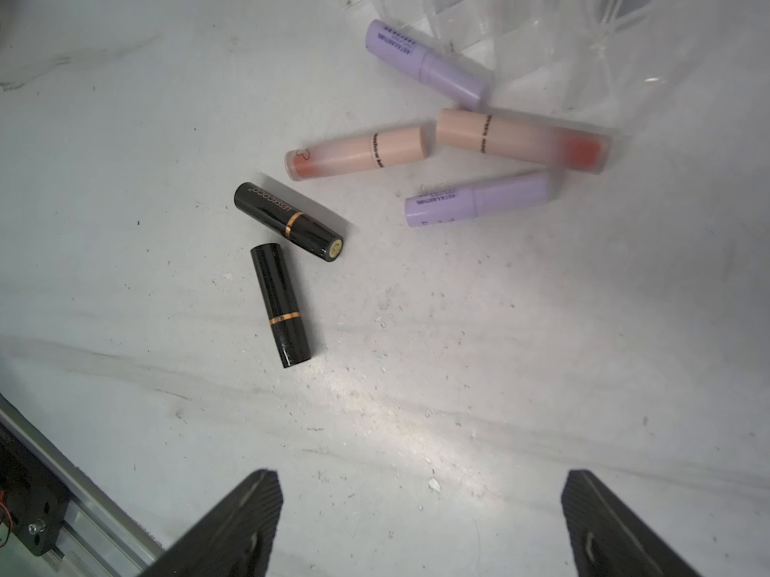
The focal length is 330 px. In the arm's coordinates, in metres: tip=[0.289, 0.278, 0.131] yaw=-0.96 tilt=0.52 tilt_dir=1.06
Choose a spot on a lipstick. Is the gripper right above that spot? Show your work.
Lipstick: pixel (551, 145)
Going straight down, the gripper lands at: (468, 386)
Offset right in the image ≈ 0.046 m
Offset up in the image ≈ 0.127 m
Image right, in the arm's axes = (cos(yaw), sin(yaw)) = (cos(-0.96), sin(-0.96)) = (0.574, -0.819)
Image up, in the arm's axes = (-sin(yaw), cos(yaw)) = (0.819, 0.574)
Move = offset right × image right + offset up × image up = 0.046 × (0.574, -0.819) + 0.127 × (0.819, 0.574) = (0.130, 0.035) m
Target = tip + move = (0.289, 0.278) + (0.130, 0.035) = (0.419, 0.313) m
Length of the move = √(0.130² + 0.035²) = 0.135 m
Lined up (within 0.02 m)? 0.135 ≥ 0.02, so no
